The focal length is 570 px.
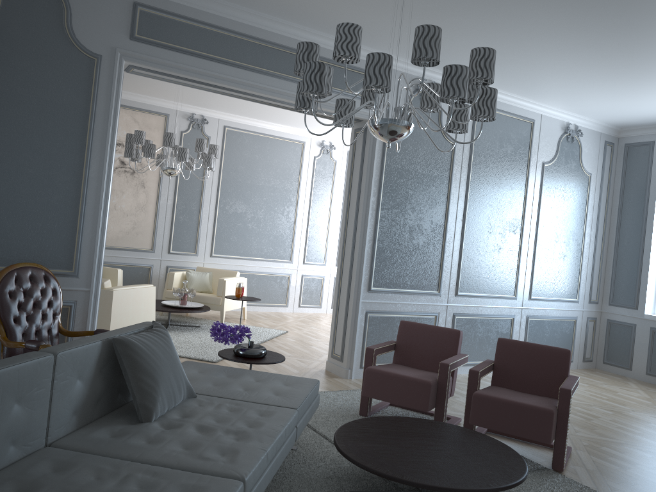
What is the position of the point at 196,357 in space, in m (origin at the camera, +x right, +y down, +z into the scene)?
(-1.15, 1.05, 4.94)

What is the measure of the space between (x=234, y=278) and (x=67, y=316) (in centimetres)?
350

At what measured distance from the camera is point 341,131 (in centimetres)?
826

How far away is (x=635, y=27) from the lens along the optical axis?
374 cm

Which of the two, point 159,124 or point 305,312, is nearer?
point 159,124

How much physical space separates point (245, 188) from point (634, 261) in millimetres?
5005

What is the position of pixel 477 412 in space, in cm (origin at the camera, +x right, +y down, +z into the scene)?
(85, 100, 324)

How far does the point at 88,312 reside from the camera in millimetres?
3699

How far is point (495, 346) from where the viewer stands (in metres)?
5.66

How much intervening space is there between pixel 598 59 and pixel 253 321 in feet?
16.0

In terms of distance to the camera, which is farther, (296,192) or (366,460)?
(296,192)

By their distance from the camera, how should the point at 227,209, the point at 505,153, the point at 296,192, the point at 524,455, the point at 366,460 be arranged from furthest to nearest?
the point at 296,192 > the point at 227,209 > the point at 505,153 > the point at 524,455 > the point at 366,460

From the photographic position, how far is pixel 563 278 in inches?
242

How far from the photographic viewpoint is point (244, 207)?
8.11 m

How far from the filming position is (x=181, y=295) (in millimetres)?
6270

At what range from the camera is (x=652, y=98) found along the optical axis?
5222 mm

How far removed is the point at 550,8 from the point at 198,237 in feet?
17.9

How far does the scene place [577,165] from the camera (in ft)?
20.3

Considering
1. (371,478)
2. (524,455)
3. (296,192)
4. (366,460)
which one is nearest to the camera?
(366,460)

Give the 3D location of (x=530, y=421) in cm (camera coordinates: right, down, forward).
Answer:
(111, 101, 310)

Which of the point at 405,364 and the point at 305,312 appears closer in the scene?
the point at 405,364

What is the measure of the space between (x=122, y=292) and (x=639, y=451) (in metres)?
4.05

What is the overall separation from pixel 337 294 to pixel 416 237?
2.84ft
